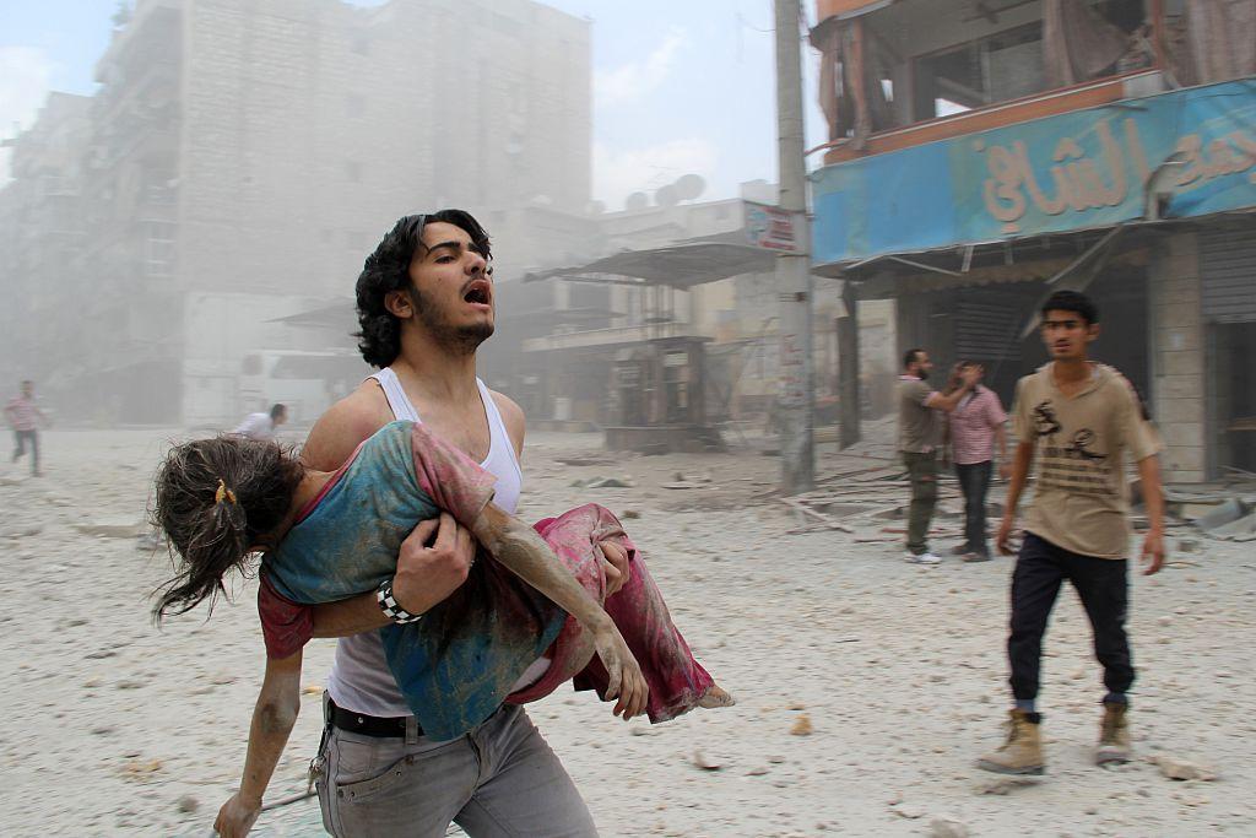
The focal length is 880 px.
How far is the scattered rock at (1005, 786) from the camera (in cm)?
319.7
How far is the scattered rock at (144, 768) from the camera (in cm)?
361.5
